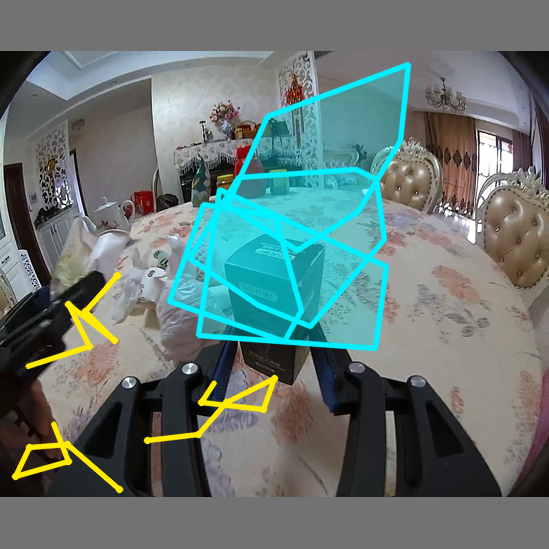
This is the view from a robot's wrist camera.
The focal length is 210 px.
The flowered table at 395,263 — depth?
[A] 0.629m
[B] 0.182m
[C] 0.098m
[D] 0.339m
[D] 0.339m
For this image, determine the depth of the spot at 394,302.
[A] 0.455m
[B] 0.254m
[B] 0.254m
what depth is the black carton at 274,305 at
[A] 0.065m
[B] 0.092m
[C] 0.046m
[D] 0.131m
[B] 0.092m
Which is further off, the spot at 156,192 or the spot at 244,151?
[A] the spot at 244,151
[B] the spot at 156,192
[B] the spot at 156,192
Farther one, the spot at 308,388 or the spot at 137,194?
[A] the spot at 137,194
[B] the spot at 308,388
[A] the spot at 137,194
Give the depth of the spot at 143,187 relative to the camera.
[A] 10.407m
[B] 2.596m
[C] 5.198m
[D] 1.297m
[B] 2.596m
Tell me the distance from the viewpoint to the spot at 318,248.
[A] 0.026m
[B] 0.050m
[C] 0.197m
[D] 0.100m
[D] 0.100m
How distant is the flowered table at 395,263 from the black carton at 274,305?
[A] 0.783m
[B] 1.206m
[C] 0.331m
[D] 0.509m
[C] 0.331m
